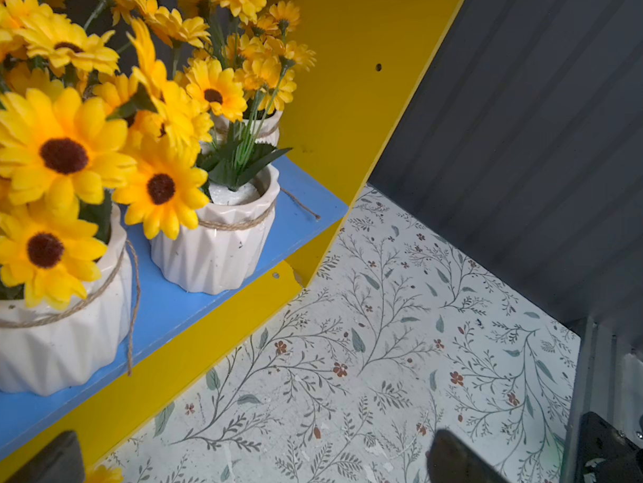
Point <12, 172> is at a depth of 7.5 centimeters.
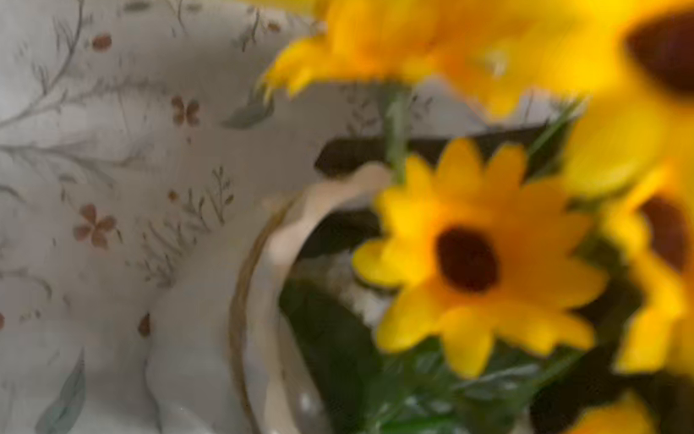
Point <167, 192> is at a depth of 19.6 centimeters.
